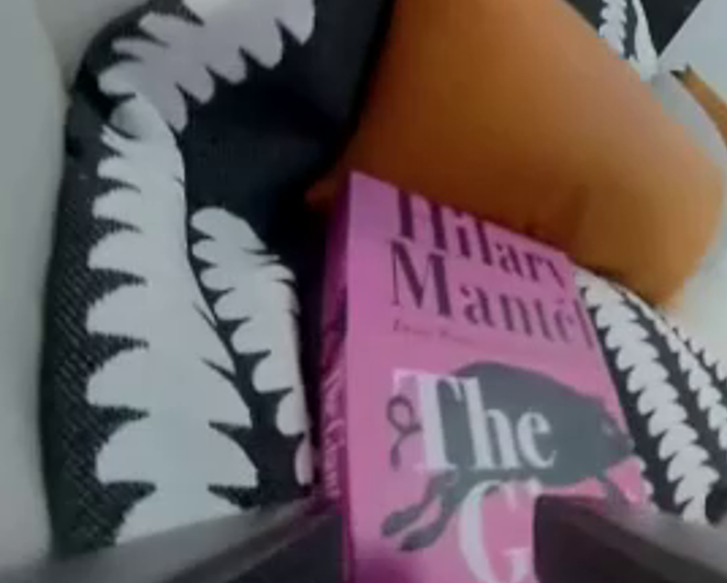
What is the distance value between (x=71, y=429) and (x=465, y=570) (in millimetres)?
120

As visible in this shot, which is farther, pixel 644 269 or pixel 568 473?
pixel 644 269

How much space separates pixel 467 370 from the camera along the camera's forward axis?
16.4 centimetres

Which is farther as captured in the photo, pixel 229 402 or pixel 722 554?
pixel 229 402

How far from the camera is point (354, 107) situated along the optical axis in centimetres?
20.7

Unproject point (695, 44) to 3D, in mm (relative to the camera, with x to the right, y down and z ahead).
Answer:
(1810, -1437, 1635)

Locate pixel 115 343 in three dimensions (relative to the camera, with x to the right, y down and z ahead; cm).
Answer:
(-6.1, 1.2, 9.4)

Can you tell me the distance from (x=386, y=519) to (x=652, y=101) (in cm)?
32.0

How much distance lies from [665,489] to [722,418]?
0.096 metres

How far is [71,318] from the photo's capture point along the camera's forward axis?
3.56 inches

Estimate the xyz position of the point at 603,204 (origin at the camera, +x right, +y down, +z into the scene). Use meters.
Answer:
(0.161, -0.061, 0.244)

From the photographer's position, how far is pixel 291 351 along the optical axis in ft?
0.524

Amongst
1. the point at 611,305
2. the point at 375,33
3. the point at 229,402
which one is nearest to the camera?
the point at 229,402

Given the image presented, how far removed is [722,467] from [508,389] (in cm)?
21.7

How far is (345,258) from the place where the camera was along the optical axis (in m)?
0.174

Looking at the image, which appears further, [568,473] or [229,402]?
[568,473]

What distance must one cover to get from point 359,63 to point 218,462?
18.6 cm

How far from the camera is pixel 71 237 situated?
102mm

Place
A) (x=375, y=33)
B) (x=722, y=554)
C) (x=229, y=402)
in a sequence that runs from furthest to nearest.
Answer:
(x=375, y=33) → (x=229, y=402) → (x=722, y=554)

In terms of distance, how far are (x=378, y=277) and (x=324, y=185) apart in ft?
0.261

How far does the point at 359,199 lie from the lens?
0.199 metres

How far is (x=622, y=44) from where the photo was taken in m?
0.317

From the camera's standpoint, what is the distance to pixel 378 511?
120 mm
